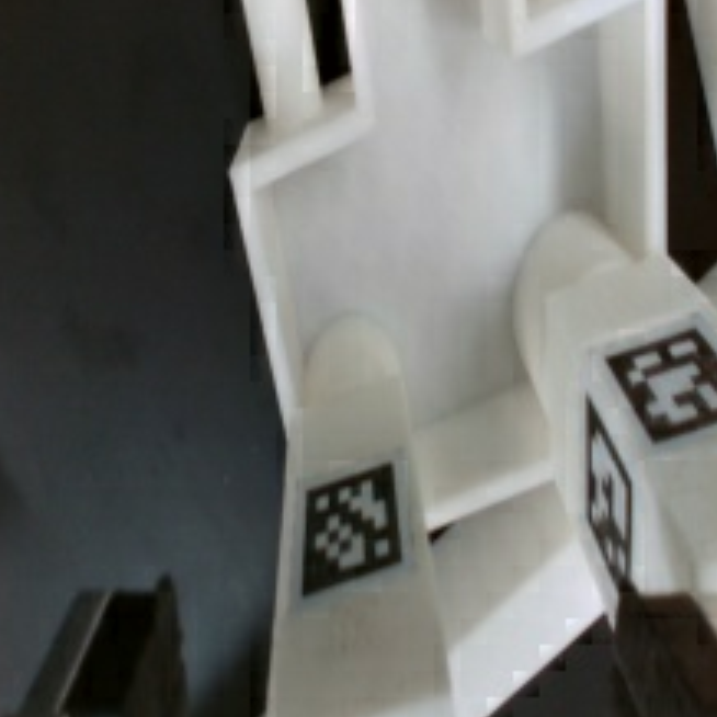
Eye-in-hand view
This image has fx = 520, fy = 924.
Prompt: Work out how far the spot at pixel (41, 97) is from the camera's viewpoint.
Response: 5.6 inches

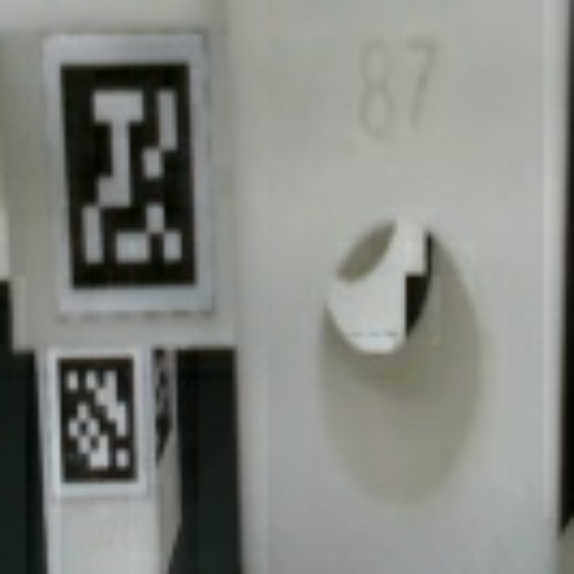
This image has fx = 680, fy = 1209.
Prompt: Work out how far the spot at pixel (205, 174) is from the camera's viewpoint.
Response: 4.2 inches

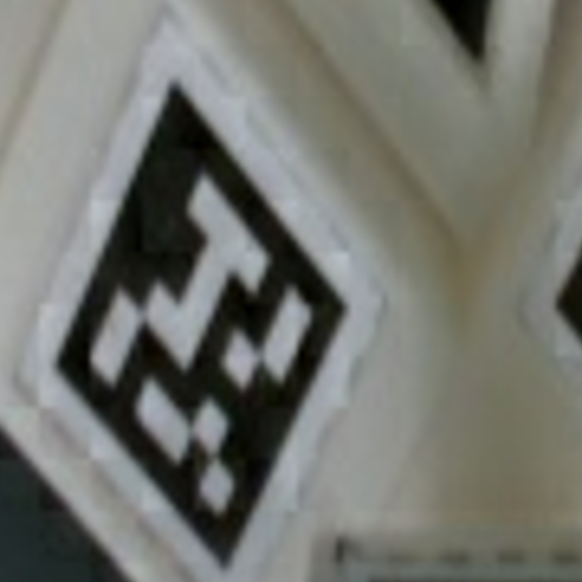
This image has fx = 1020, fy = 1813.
Prompt: Work out how far the spot at pixel (345, 242) is from the camera's viewpoint.
Response: 3.8 inches

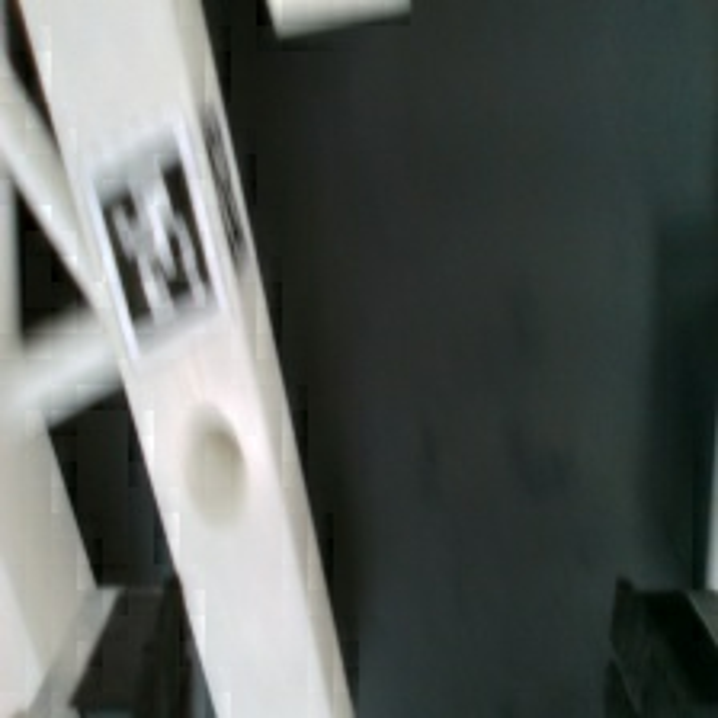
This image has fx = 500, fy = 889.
Prompt: Work out how far the spot at pixel (225, 392) is from the camera's viewpoint.
Response: 5.1 inches

